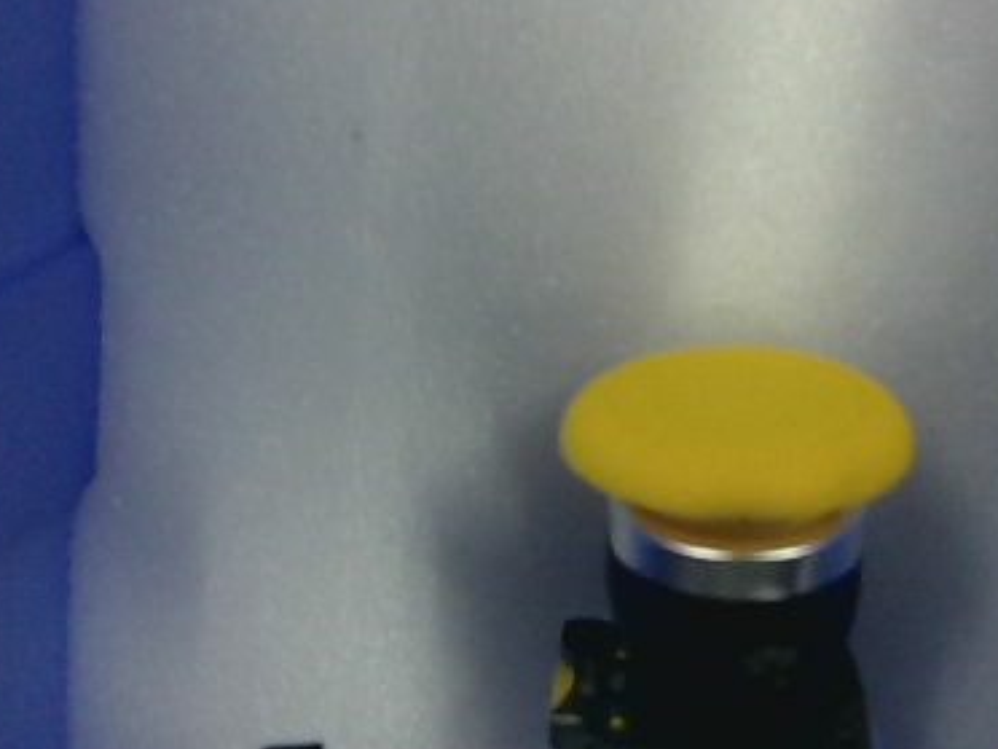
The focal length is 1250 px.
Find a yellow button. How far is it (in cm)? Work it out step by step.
Location: (701, 433)
Opposite edges: (562, 434), (910, 434)
Apparent span = 910 - 562 = 348 px
True span ~ 4.0 cm
Distance from the camera = focal length * true span / apparent span = 1250 * 4.0 / 348 = 14.4 cm
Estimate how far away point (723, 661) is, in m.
0.138
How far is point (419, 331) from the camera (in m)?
0.160
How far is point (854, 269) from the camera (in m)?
0.156
